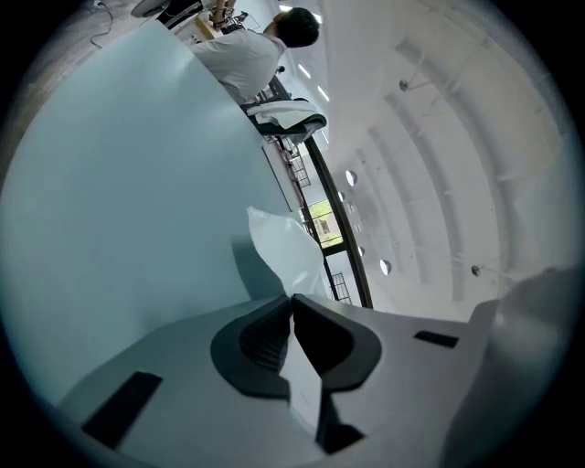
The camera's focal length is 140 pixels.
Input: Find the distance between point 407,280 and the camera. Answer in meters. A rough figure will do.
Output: 4.29 meters.
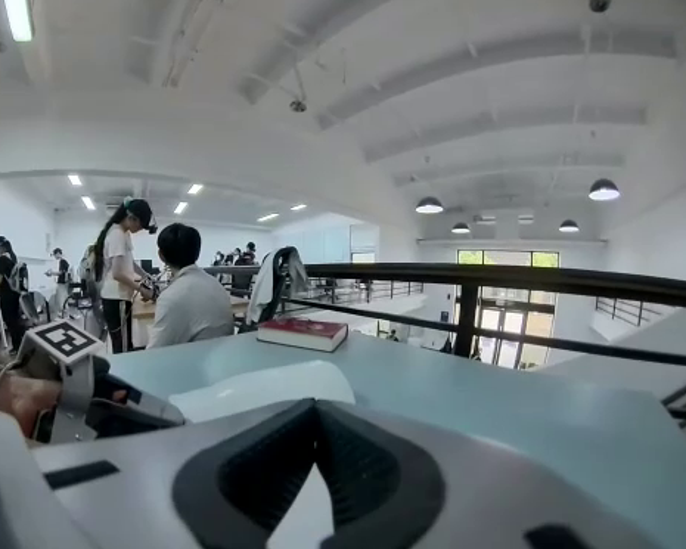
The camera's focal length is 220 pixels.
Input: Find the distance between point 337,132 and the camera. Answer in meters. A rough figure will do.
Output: 4.13 meters.
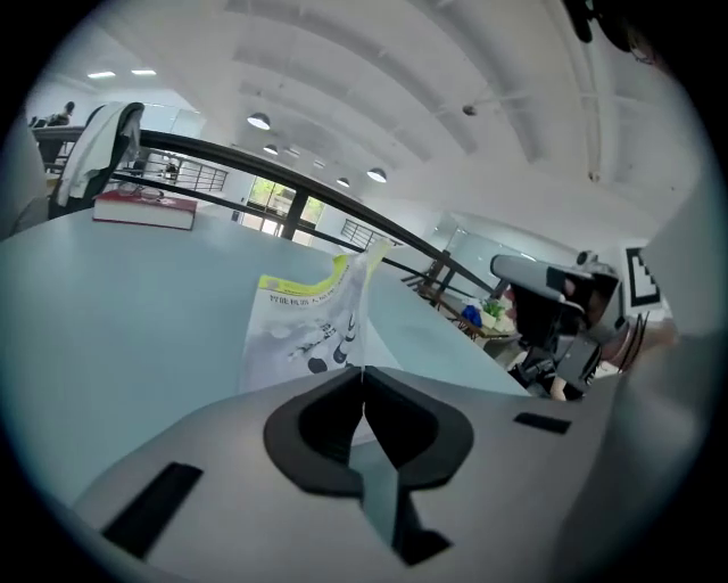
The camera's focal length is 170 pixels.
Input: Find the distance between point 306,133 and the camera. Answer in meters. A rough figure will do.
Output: 4.24 meters.
